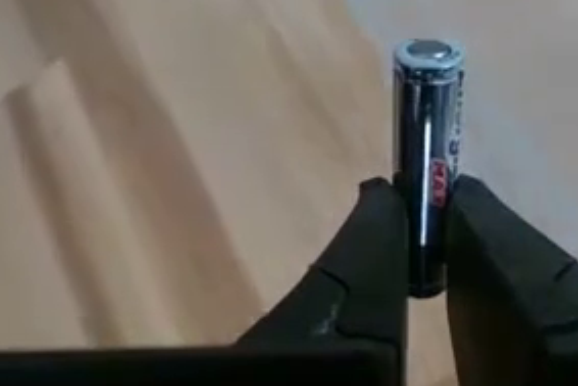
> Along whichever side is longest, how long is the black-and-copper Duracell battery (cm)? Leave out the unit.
3.6
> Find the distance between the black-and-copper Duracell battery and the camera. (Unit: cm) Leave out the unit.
9.4
